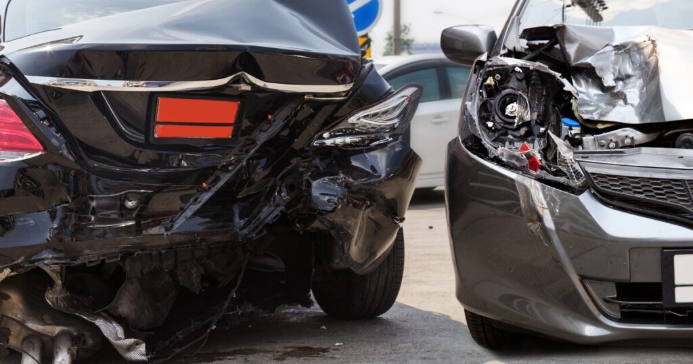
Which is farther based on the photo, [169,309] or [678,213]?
[169,309]

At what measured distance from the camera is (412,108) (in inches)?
139

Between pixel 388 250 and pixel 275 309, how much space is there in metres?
0.51

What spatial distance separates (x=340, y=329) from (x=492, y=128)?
139 cm

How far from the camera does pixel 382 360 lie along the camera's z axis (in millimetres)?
3594

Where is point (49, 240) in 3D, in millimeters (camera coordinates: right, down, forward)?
(-886, 174, 2838)

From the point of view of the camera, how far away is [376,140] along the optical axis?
3395 mm

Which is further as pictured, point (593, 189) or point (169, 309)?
point (169, 309)

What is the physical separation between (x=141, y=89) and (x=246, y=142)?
1.44 ft

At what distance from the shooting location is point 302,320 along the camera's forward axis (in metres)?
4.44

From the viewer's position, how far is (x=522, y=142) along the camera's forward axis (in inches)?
124

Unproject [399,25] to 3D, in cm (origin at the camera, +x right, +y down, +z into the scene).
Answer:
(99, -293, 1780)

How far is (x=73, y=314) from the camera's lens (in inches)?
125

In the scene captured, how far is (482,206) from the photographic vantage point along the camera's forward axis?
3.12 meters

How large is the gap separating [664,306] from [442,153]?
282 inches

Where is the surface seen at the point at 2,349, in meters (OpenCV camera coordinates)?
(-1.13, 0.55, 3.12)

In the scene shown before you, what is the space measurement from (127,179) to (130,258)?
0.37m

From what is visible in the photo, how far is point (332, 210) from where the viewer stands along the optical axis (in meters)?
3.29

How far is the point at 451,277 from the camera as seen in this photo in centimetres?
534

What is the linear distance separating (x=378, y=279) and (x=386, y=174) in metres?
0.85

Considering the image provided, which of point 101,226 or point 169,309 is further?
point 169,309
